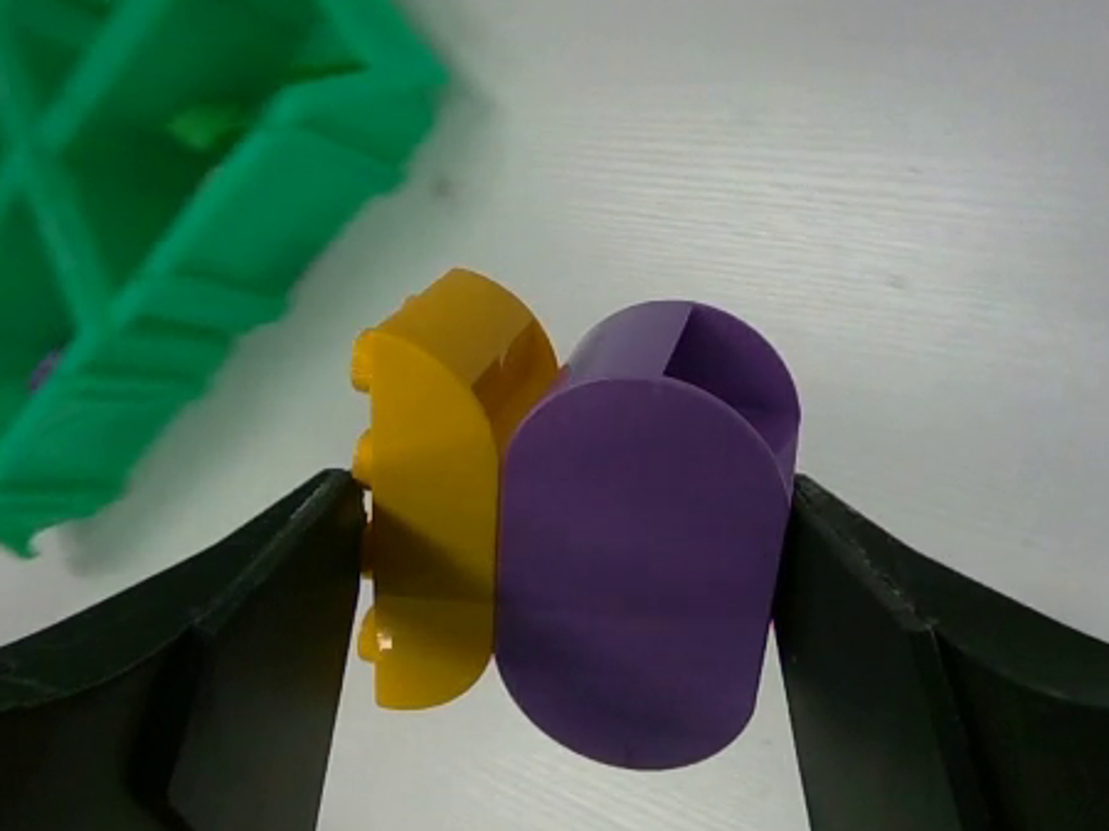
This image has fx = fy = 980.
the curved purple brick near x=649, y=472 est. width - 3.7 centimeters
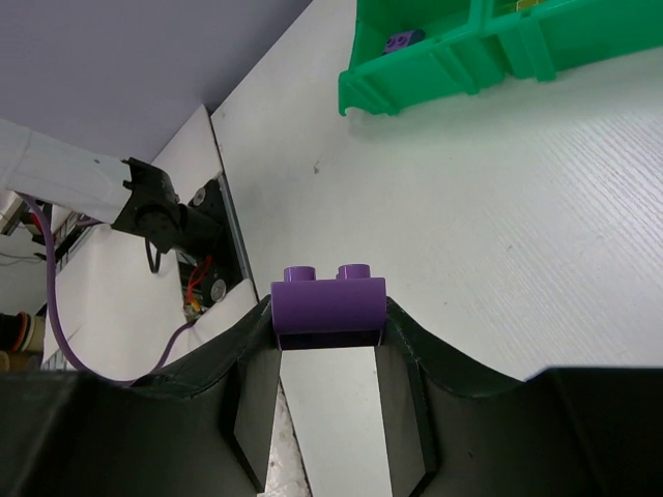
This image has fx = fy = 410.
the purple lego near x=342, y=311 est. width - 2.2 centimeters
